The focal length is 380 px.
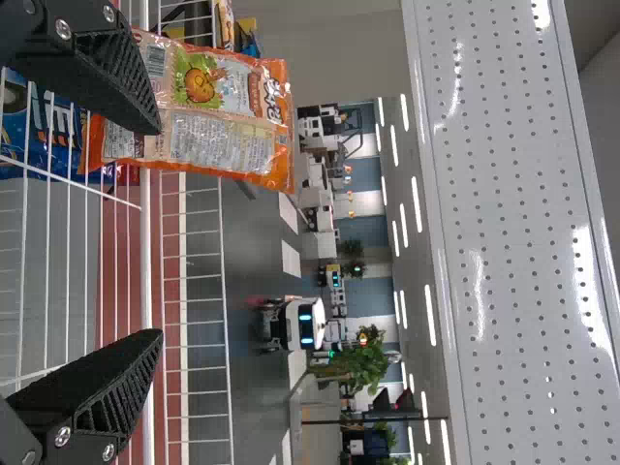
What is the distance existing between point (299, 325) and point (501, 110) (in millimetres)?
4078

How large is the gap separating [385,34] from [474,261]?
6.105 ft

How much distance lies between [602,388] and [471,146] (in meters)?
0.29

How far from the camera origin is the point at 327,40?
198.4cm

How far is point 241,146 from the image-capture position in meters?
0.42

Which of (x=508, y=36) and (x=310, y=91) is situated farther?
(x=310, y=91)

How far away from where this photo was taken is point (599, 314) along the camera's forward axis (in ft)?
1.30

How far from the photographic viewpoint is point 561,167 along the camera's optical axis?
1.359 ft

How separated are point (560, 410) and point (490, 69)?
38.4cm

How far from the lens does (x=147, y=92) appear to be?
0.449 feet

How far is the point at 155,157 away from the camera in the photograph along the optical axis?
39.4 cm

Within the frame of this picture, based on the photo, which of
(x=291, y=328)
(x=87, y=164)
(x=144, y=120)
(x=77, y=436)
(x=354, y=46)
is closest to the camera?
(x=77, y=436)

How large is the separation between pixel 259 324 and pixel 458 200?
4.21 m

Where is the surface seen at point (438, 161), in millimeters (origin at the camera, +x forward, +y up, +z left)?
(432, 78, -140)

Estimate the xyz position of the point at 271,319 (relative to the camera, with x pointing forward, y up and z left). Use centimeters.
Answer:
(446.2, -104.2, 49.7)

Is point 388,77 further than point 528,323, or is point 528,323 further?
point 388,77

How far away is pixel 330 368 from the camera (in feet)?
21.69

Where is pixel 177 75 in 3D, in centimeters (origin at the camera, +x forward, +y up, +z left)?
(38.9, 16.0, 14.0)

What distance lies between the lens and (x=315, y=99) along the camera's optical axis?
2487 millimetres

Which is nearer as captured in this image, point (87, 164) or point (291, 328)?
point (87, 164)

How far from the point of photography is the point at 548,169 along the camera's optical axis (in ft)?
1.37

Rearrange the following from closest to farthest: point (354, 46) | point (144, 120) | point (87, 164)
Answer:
point (144, 120) → point (87, 164) → point (354, 46)

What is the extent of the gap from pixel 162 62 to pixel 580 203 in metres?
0.47
